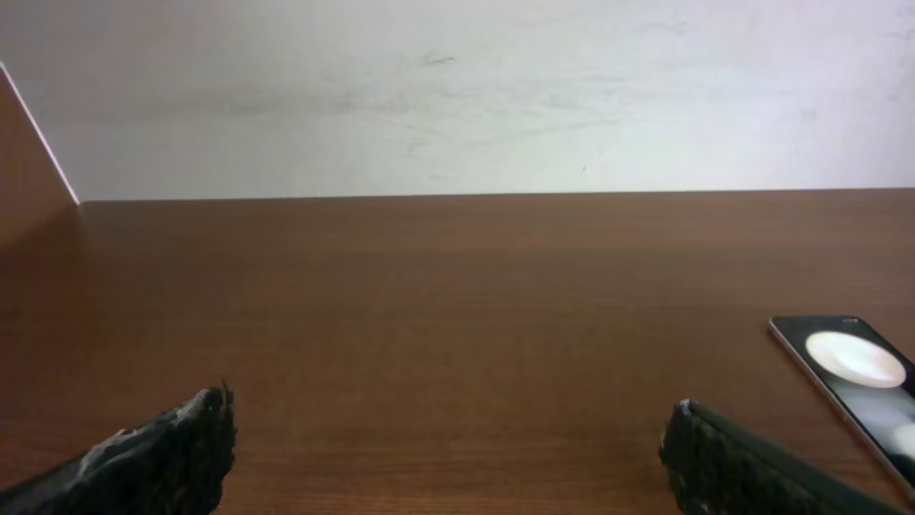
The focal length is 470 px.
### How far to the left or right of where the gripper is pointing is the black glossy phone near (862, 372)? Answer in a sentence.
The sideways correction needed to align the end effector with the black glossy phone near (862, 372) is 0.282 m to the right.

### Forward distance along the gripper's pointing direction, fingertips to the black glossy phone near (862, 372)? Answer in a sentence.
The forward distance from the fingertips along the gripper's axis to the black glossy phone near (862, 372) is 0.183 m.

